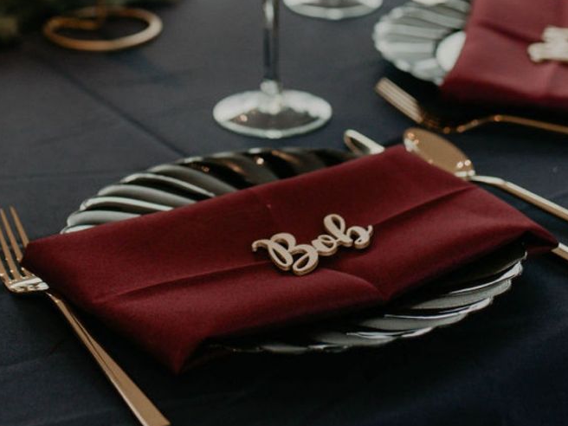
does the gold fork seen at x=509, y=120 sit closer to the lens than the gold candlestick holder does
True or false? True.
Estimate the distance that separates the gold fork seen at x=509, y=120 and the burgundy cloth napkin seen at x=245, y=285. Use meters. They're about 0.28 m apart.
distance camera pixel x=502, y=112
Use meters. It's 1.22 m away.
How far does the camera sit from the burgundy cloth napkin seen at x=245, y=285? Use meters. Roughly 0.98 m.
